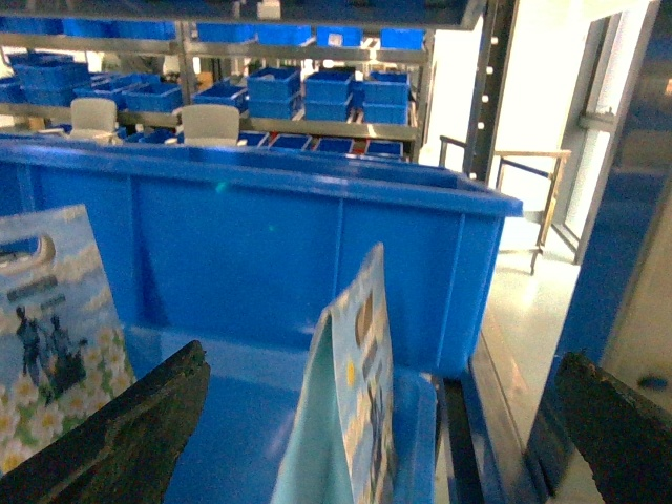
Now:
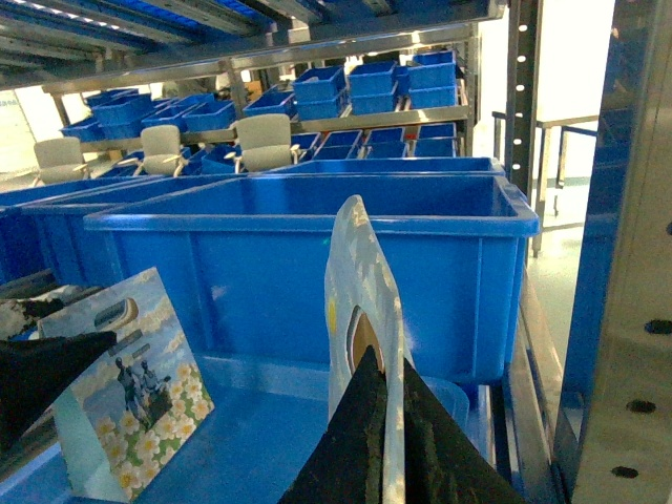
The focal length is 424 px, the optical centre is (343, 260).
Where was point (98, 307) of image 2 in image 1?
[2, 237]
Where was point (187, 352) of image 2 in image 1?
[112, 314]
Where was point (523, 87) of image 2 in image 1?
[488, 99]
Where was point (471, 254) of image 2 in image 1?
[448, 231]
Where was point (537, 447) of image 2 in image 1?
[509, 439]
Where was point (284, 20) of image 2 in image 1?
out of view
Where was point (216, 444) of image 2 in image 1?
hidden
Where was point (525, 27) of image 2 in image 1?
[496, 40]
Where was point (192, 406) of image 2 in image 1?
[111, 380]
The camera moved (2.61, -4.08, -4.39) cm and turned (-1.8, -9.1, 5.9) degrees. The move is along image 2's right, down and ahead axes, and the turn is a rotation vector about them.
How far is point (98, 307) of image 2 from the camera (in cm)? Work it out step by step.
Match in image 1: (2, 237)
Lens distortion: small
Corrected for the turn = (2, 237) rotated by (1.8, 9.1, -5.9) degrees = (100, 255)
Disparity in y = 255 - 307 = -52 px
Pixels from centre = 255 - 260 = -5 px
Depth = (focal length · move down - pixels from centre · move ahead) / disparity = (424 · (-4.08) - (-5) · (-4.39)) / (-52) = (-1729.92 - 21.95) / (-52) = -1751.87 / (-52) = 33.7 cm
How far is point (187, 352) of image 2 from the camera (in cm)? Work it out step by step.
Match in image 1: (112, 314)
Lens distortion: small
Corrected for the turn = (112, 314) rotated by (1.8, 9.1, -5.9) degrees = (199, 316)
Disparity in y = 316 - 352 = -36 px
Pixels from centre = 316 - 260 = 56 px
Depth = (focal length · move down - pixels from centre · move ahead) / disparity = (424 · (-4.08) - 56 · (-4.39)) / (-36) = (-1729.92 - (-245.84)) / (-36) = -1484.08 / (-36) = 41.2 cm
